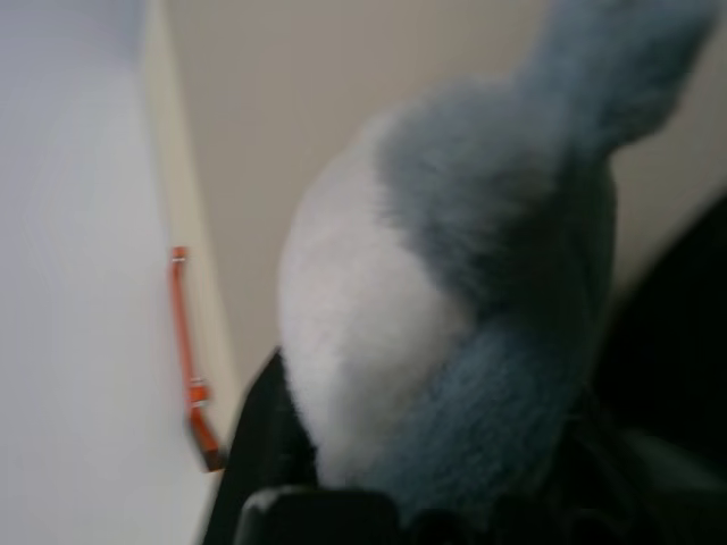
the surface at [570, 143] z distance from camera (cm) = 7.8
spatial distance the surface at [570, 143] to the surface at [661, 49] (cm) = 1.8
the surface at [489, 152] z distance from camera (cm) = 7.7
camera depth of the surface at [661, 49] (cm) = 6.8
